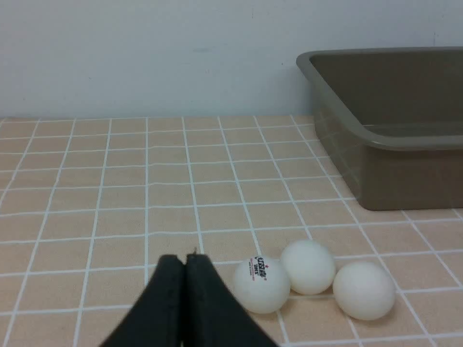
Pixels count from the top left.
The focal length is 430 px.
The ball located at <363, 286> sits 285 mm from the camera.
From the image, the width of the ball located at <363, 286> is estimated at 38 mm.
